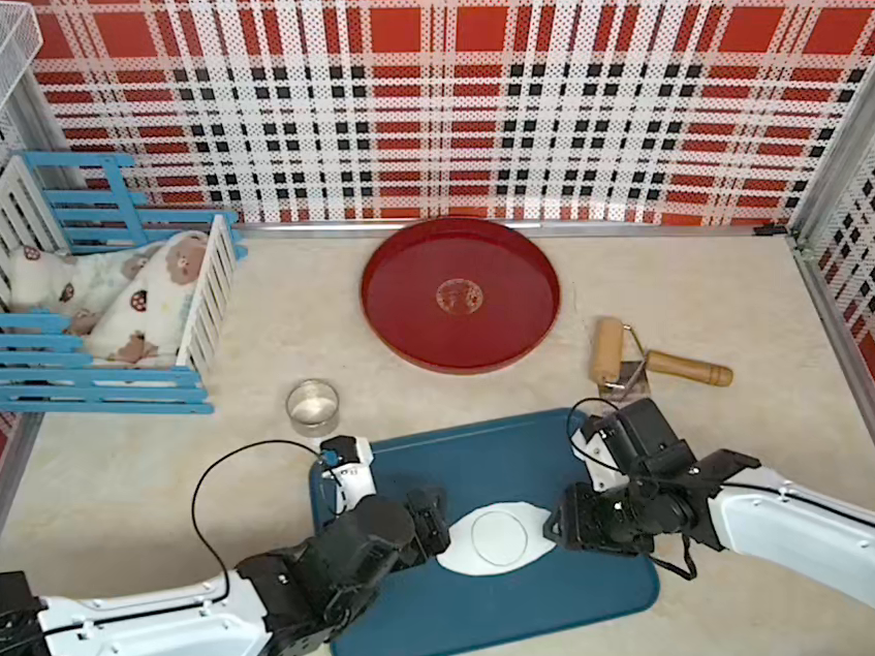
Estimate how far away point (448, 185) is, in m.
1.25
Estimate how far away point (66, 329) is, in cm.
106.1
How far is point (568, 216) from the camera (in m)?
1.27
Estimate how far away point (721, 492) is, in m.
0.62
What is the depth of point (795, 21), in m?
1.00
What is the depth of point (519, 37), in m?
1.03
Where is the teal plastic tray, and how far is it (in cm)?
(319, 504), 93.4 cm
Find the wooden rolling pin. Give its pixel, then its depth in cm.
(619, 358), 105.3 cm
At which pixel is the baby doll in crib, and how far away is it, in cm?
(129, 304), 105.8 cm
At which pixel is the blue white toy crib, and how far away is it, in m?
(54, 291), 1.054 m
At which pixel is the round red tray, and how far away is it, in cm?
(472, 295), 114.3 cm
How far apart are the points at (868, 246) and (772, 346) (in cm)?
21.6
